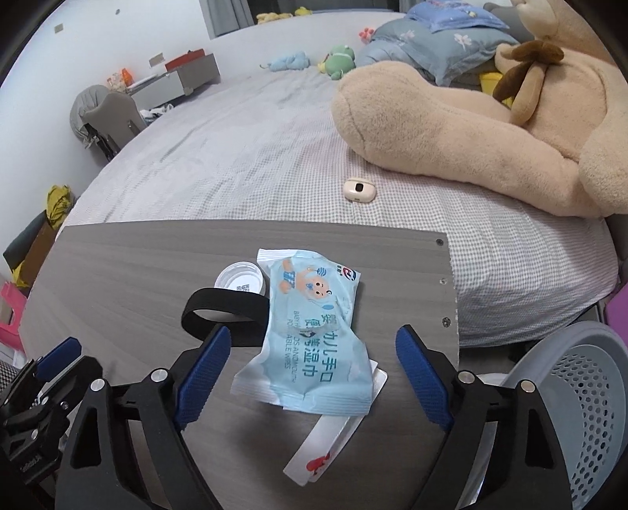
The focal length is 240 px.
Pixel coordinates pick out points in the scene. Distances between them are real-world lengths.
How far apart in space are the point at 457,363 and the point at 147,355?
238 millimetres

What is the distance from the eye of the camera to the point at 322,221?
36.0 cm

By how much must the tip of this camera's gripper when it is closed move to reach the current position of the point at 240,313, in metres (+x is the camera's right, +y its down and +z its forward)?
(-0.044, -0.008, 0.003)

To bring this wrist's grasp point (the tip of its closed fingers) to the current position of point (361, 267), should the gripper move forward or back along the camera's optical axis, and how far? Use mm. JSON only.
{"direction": "forward", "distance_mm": 51}

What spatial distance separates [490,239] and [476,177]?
10.8cm

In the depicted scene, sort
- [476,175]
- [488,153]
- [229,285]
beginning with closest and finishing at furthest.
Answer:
[229,285] → [488,153] → [476,175]

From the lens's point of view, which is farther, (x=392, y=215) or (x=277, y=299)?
(x=392, y=215)

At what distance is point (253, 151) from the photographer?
51.0 cm

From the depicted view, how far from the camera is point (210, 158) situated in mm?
529

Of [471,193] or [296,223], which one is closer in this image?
[296,223]

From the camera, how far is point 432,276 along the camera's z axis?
0.17 meters

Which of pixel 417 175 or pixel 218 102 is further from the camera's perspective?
pixel 218 102

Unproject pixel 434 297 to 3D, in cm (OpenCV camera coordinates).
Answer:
(8.6, 2.4, 15.8)

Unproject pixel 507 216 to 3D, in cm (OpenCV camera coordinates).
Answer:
(33.7, -8.1, 31.6)

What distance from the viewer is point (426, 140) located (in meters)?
0.31

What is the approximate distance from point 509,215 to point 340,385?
0.41m

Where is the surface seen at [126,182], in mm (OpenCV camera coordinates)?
(-611, -264, 577)

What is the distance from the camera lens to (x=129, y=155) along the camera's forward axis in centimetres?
74.1

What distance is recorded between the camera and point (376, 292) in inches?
6.57

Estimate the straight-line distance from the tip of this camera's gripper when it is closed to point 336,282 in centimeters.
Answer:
3.3

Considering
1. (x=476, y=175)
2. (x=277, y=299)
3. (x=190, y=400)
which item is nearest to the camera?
(x=190, y=400)

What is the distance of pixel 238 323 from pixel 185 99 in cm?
163.5

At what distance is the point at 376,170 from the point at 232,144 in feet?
1.26

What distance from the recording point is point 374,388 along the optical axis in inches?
5.01

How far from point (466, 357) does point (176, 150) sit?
1.12 metres

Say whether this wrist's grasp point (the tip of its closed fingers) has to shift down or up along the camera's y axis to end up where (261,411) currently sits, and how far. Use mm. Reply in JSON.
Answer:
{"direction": "down", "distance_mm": 58}

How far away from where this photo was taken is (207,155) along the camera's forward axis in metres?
0.54
